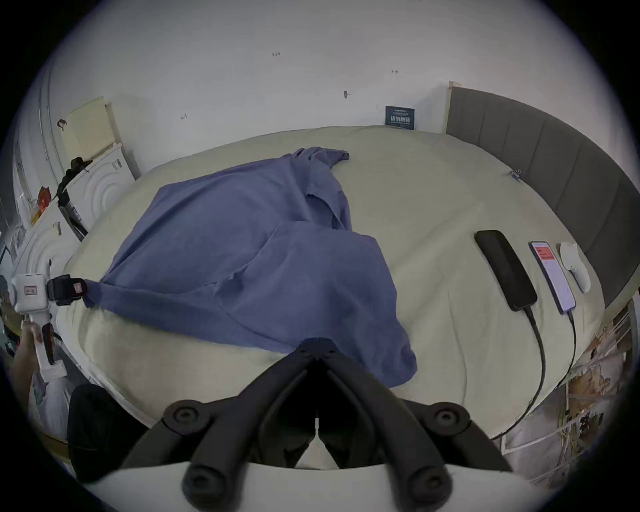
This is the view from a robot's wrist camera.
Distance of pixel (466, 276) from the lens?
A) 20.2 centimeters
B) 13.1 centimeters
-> A
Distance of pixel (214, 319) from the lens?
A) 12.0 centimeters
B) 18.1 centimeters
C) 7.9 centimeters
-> B
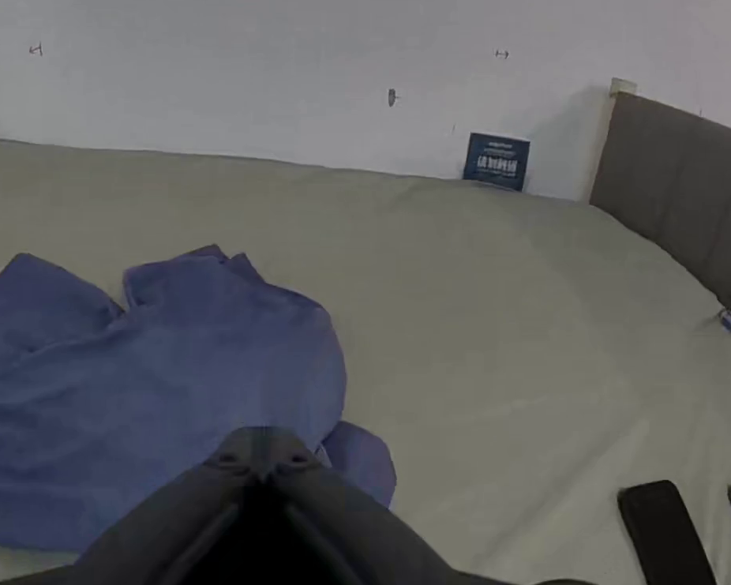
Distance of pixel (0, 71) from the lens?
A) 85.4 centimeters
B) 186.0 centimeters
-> A
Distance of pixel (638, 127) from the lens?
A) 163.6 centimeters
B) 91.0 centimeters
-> B
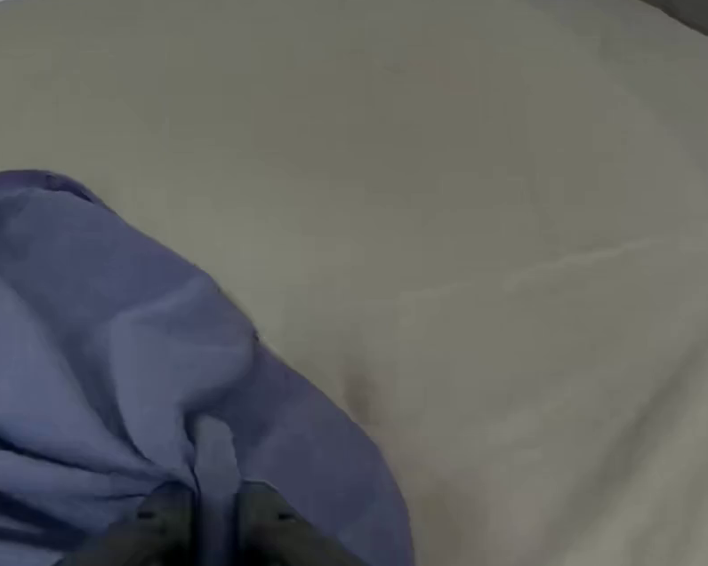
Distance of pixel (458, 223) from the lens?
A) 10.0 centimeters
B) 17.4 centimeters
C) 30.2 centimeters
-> C
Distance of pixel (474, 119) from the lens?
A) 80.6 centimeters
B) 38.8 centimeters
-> B
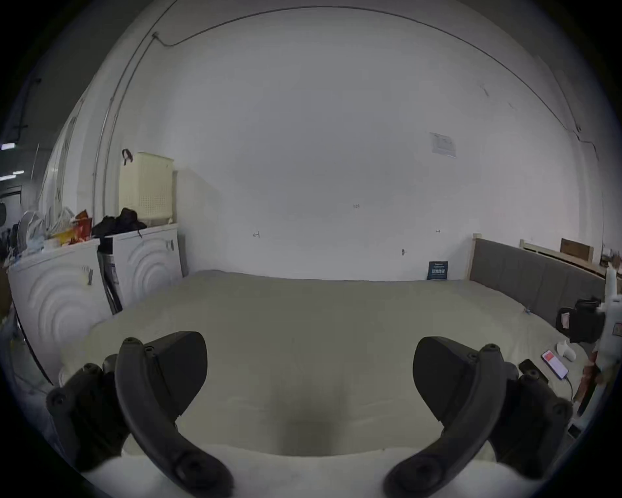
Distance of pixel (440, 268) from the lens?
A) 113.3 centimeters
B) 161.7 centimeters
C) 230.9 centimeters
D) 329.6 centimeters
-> A
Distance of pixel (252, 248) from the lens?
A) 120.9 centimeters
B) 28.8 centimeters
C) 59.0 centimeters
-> A
